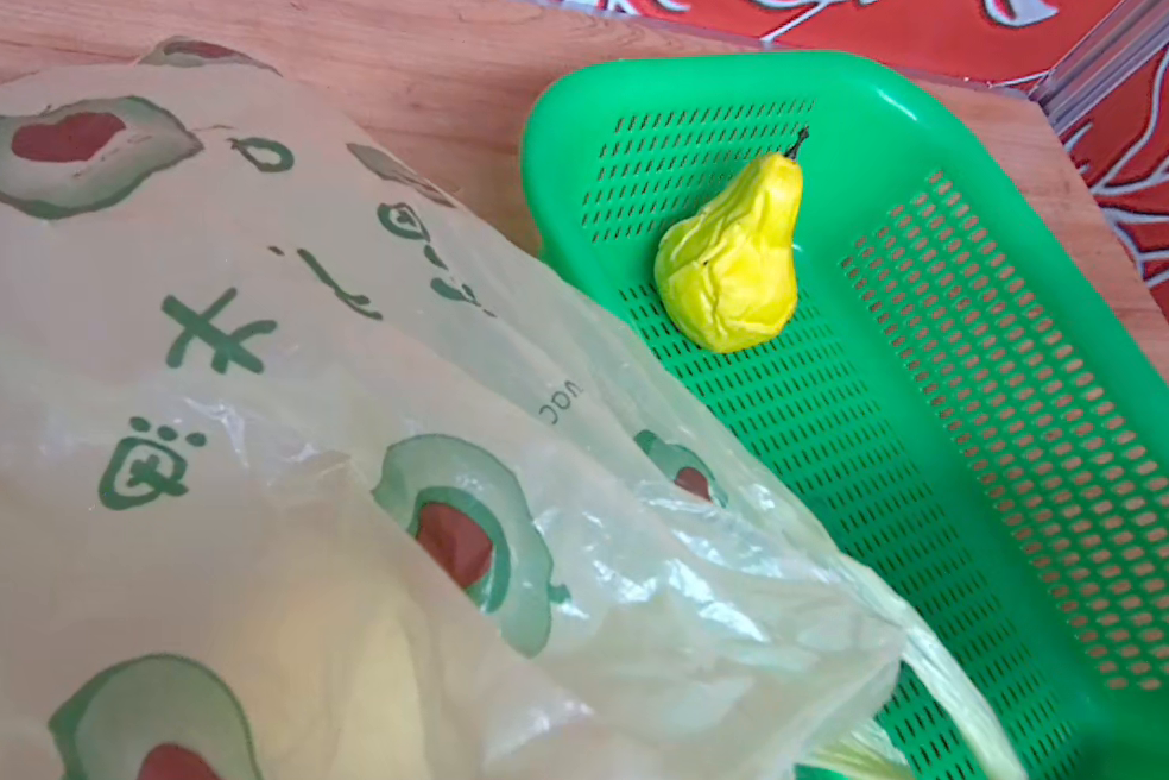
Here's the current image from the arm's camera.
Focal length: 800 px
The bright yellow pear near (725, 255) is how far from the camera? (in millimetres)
approx. 371 mm

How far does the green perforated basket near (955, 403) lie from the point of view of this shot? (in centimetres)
approx. 41.8 cm

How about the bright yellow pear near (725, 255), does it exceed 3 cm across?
yes

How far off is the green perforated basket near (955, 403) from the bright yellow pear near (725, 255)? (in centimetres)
approx. 15.7 cm

